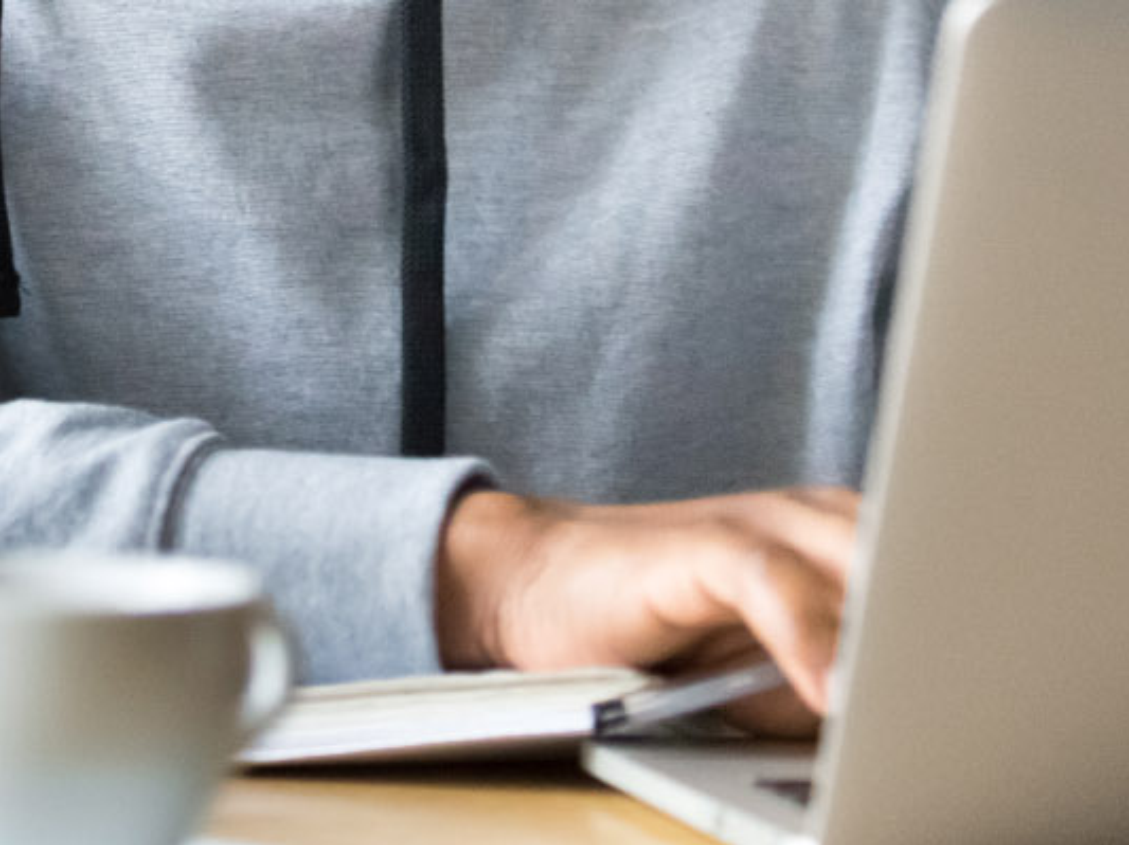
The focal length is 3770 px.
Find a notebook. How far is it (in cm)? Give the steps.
Location: (443, 716)
Endpoints: (238, 757), (659, 680)
Apparent size = sqrt((659 - 238)^2 + (757 - 680)^2) = 428 px
Real size ≈ 13.0 cm
Distance = focal length * real size / apparent size = 3770 * 13.0 / 428 = 114.5 cm
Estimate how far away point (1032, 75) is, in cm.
92.3
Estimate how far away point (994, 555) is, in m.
0.947
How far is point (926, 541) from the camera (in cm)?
94.1
